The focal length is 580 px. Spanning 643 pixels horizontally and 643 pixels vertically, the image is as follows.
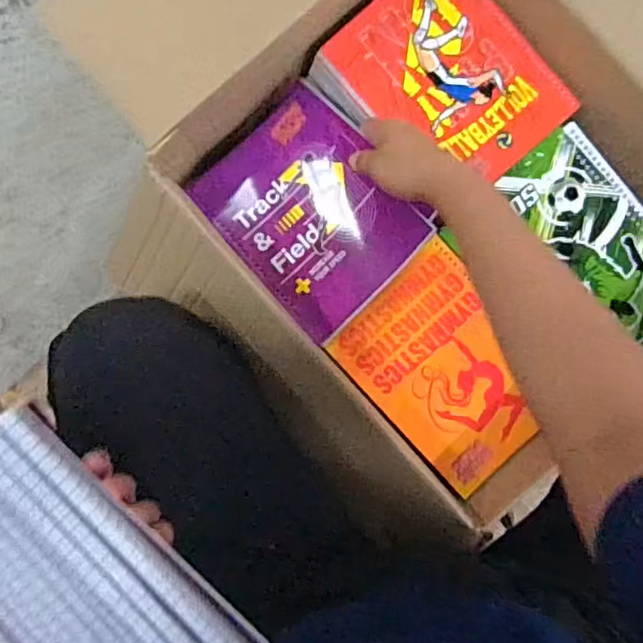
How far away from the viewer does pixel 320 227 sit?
53.1 cm

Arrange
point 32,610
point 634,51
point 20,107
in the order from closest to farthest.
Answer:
point 32,610 < point 634,51 < point 20,107

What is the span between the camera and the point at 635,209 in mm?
534

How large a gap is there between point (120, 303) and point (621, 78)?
0.464 m

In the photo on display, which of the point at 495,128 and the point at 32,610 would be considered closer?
the point at 32,610

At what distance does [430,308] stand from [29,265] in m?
0.642

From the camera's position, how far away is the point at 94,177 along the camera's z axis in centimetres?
87.4

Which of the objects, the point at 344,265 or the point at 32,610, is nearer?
the point at 32,610

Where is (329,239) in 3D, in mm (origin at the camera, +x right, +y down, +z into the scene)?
(7, -75, 527)

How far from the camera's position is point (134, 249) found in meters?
0.545

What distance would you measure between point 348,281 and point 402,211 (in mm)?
77

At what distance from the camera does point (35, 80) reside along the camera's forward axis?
2.847ft

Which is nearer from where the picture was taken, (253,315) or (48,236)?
(253,315)

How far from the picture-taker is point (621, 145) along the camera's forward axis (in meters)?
0.528

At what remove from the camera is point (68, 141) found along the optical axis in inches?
34.41

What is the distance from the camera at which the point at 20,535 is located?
0.844 feet

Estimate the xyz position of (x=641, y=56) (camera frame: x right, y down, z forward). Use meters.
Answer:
(0.266, -0.221, 0.481)

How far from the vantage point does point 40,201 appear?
87.7 cm

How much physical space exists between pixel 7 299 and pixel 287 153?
56.0 cm

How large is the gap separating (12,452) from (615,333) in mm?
325

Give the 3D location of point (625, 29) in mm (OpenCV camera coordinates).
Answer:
(253, -242, 480)

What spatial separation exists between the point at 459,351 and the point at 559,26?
0.297 m

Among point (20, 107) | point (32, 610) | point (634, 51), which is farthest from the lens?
point (20, 107)
